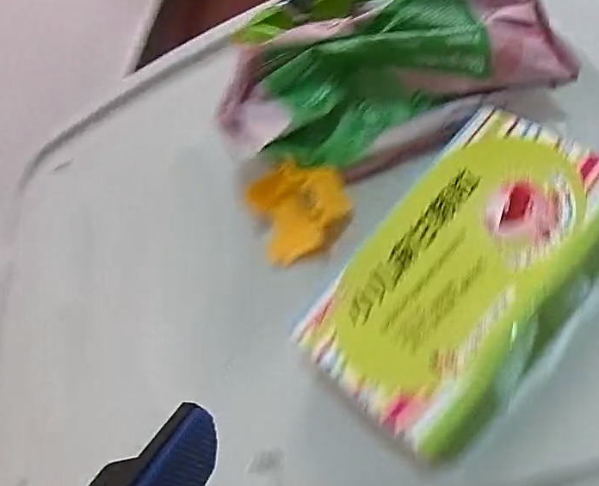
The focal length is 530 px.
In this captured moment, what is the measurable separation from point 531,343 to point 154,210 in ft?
0.900

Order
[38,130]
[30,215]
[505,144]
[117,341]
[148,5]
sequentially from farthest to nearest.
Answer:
1. [148,5]
2. [38,130]
3. [30,215]
4. [117,341]
5. [505,144]

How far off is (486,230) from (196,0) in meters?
1.393

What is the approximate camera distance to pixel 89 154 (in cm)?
46.0

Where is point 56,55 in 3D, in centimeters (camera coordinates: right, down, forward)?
(-49.9, -36.0, 92.4)

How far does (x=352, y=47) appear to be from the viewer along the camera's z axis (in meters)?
0.262

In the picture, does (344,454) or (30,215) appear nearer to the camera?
(344,454)

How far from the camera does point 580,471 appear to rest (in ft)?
0.552

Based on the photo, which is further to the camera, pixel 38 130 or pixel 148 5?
pixel 148 5

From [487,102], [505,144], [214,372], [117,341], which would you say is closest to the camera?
[505,144]

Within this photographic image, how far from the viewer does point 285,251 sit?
0.289m

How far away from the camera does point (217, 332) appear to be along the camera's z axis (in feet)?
0.959

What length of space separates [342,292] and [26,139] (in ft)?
2.689

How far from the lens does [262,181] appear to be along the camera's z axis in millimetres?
287

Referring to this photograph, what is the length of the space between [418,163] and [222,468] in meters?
0.190

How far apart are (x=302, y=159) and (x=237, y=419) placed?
138 mm

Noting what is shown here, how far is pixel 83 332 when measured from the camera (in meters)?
0.355

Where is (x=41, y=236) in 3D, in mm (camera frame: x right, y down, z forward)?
(-238, -7, 443)

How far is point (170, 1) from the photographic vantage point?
128.7 cm

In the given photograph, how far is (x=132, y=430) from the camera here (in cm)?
29.2

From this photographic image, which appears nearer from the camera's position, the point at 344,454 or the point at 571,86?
the point at 344,454

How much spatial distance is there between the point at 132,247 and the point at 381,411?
238mm

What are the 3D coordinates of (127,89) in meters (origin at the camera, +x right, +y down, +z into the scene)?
(-0.166, -0.140, 0.465)
